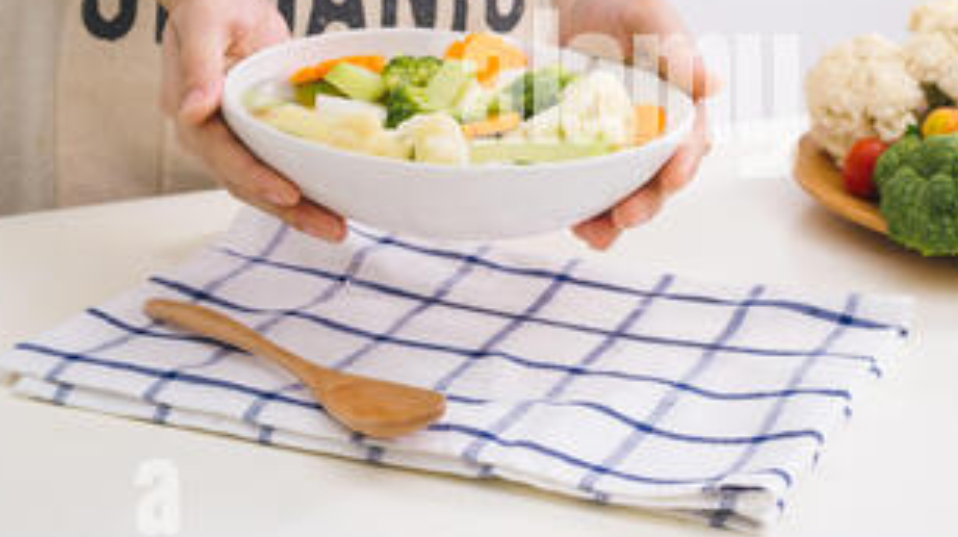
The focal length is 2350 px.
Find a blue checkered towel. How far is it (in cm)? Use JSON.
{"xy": [497, 366], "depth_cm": 113.7}
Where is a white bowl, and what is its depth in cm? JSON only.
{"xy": [447, 185], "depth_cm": 108.2}
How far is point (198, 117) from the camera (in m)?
1.124
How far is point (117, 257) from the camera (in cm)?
130.1
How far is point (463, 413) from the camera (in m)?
1.078
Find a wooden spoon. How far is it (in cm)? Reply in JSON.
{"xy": [322, 382], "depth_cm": 108.9}
